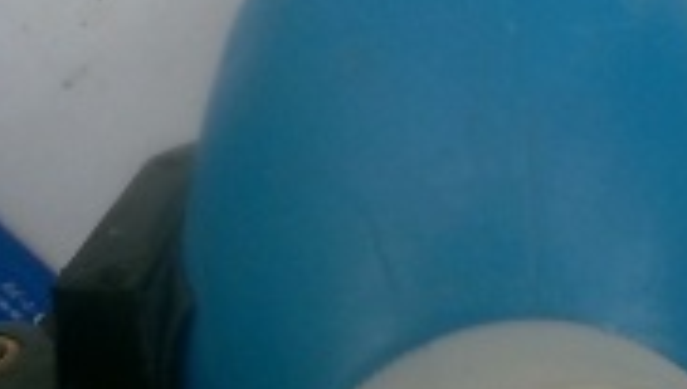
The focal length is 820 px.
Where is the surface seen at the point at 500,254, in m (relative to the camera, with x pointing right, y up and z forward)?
(0.014, -0.005, 0.073)

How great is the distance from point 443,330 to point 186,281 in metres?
0.03

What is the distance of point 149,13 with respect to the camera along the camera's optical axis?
267 mm

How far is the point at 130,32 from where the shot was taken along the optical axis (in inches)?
10.57

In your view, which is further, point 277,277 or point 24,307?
point 24,307

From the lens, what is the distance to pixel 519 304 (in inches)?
2.81

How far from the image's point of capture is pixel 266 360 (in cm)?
7.6

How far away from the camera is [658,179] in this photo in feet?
0.26

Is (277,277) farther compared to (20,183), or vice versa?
(20,183)

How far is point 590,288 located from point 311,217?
0.085 ft

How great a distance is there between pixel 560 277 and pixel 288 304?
0.080 feet

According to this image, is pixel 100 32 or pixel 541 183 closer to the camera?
pixel 541 183

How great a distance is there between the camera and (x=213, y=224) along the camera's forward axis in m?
0.08

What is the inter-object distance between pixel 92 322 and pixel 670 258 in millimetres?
54

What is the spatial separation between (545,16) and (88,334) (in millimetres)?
54

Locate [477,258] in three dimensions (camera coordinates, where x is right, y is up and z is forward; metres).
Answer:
(0.012, -0.006, 0.073)

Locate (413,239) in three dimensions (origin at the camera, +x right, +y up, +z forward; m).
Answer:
(0.006, -0.004, 0.074)

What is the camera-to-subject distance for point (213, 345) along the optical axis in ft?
0.26

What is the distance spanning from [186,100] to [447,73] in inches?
8.10

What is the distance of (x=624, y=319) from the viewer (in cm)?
7.2

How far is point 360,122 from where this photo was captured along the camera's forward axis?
0.08m
